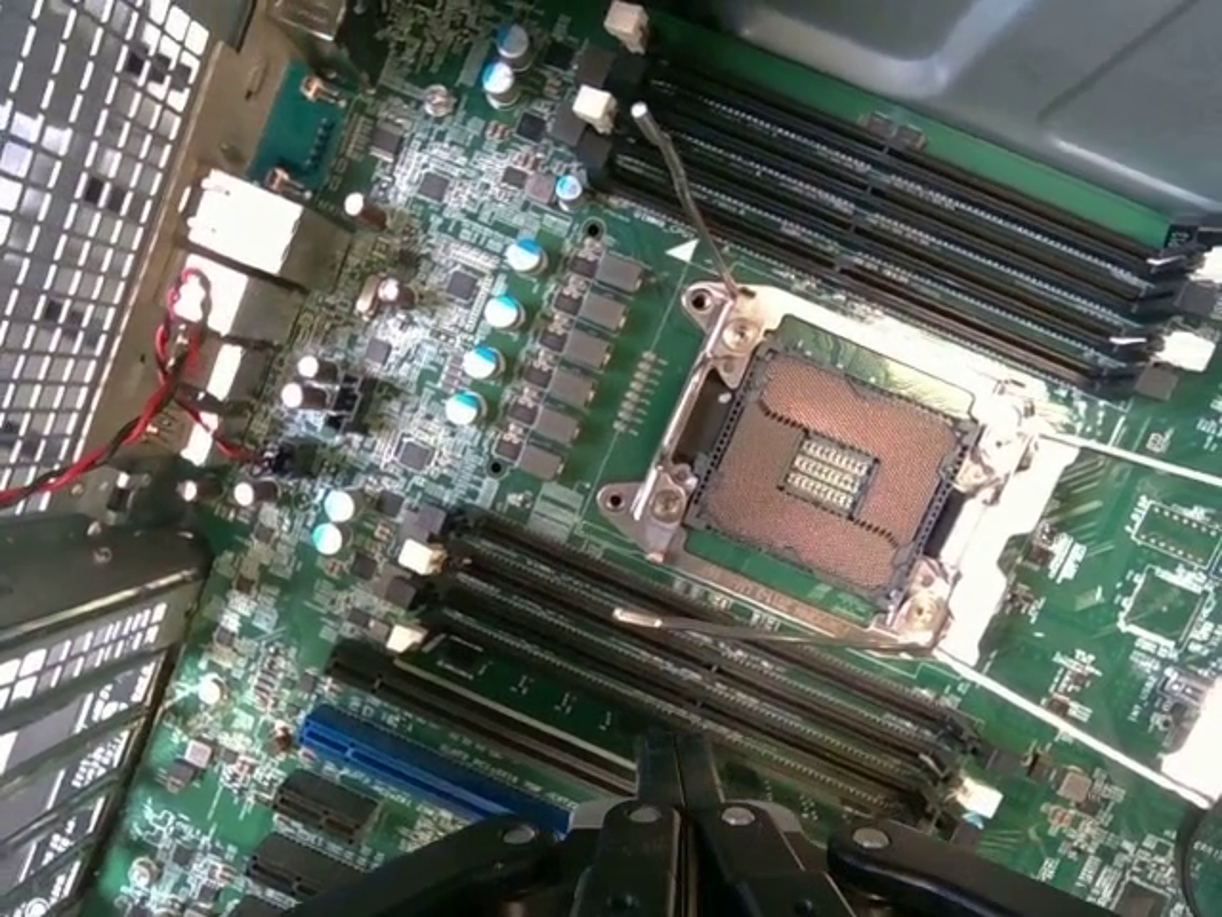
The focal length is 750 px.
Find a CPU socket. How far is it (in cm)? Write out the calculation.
Position in the image: (833, 478)
Edges: (776, 614), (899, 328)
Apparent span = √((899 − 776)² + (614 − 328)²) = 311 px
Physical span ≈ 8.0 cm
Depth = focal length × physical span / apparent span = 750 × 8.0 / 311 = 19.3 cm
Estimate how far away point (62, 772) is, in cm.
18.3
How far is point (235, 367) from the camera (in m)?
0.187
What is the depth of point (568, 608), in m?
0.196
